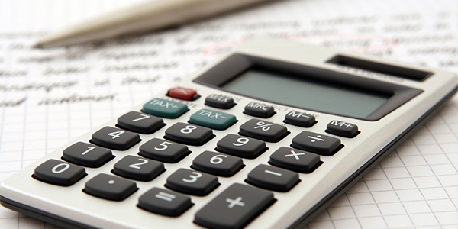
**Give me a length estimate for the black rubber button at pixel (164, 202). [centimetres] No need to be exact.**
1 cm

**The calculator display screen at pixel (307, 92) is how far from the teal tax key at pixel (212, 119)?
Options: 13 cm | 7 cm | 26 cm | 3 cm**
3 cm

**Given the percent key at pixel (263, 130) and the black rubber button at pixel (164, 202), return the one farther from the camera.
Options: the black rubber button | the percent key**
the percent key

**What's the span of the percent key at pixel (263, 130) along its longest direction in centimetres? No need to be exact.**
1 cm

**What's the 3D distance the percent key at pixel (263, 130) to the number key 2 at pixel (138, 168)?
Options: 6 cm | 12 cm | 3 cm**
3 cm

